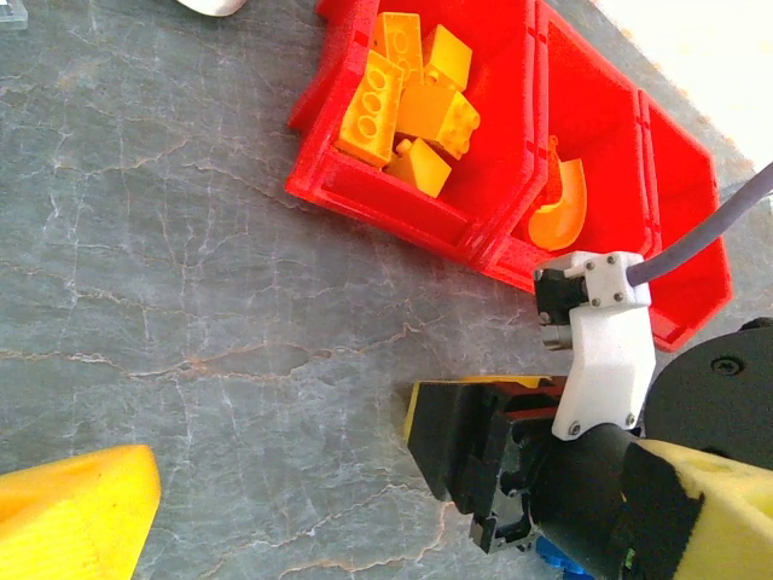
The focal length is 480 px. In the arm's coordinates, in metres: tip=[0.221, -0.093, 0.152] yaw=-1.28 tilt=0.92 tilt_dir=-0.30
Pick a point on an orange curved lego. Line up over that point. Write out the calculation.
Orange curved lego: pixel (557, 224)
Going straight down, the gripper lands at: (196, 445)
Gap right in the picture ~ 0.226 m
Gap up in the picture ~ 0.144 m
Picture right, in the arm's axes = (cos(yaw), sin(yaw)) = (cos(-1.28), sin(-1.28)) = (0.287, -0.958)
Picture up, in the arm's axes = (-sin(yaw), cos(yaw)) = (0.958, 0.287)
Move = gap right * picture right + gap up * picture up = 0.226 * (0.287, -0.958) + 0.144 * (0.958, 0.287) = (0.203, -0.175) m
Target = tip + move = (0.221, -0.093) + (0.203, -0.175) = (0.424, -0.268) m
Length of the move = sqrt(0.203**2 + (-0.175)**2) = 0.268 m
Already lined up (within 0.02 m)? 0.268 >= 0.02, so no
